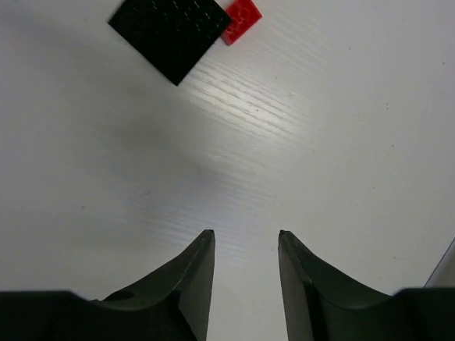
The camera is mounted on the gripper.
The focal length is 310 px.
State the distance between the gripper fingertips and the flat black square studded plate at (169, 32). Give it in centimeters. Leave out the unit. 11.9
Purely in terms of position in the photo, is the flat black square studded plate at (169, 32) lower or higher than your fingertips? higher
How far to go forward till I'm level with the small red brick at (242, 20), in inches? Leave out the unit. 4.1
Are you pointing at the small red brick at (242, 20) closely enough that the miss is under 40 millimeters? nope
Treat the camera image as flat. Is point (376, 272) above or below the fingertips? below
